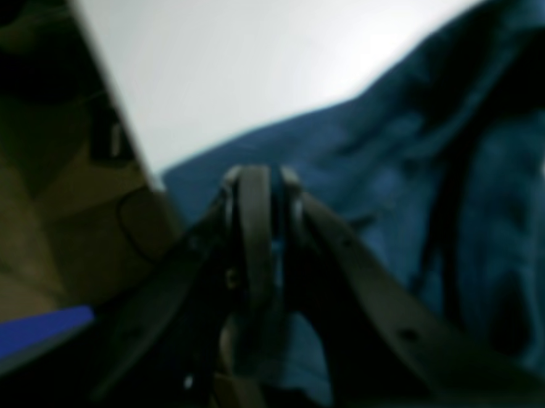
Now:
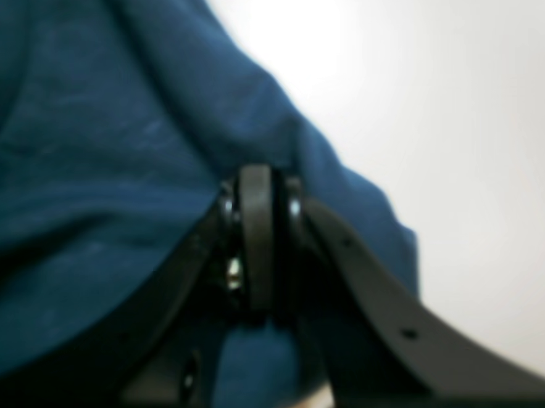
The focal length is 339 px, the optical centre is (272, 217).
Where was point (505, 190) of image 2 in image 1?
out of view
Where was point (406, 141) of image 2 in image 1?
out of view
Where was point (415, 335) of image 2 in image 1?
on the gripper
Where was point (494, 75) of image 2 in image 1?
out of view
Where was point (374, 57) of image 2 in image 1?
out of view
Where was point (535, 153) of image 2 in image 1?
out of view
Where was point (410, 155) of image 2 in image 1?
out of view
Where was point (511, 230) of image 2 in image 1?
out of view
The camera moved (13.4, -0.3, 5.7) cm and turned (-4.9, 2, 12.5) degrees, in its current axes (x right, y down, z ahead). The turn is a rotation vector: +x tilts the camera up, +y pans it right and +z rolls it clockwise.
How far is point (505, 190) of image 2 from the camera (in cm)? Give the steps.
Match in image 1: out of view, so can't triangulate
Depth ≈ 14.8 cm
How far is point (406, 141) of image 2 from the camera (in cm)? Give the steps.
Match in image 1: out of view, so can't triangulate
Depth ≈ 14.5 cm
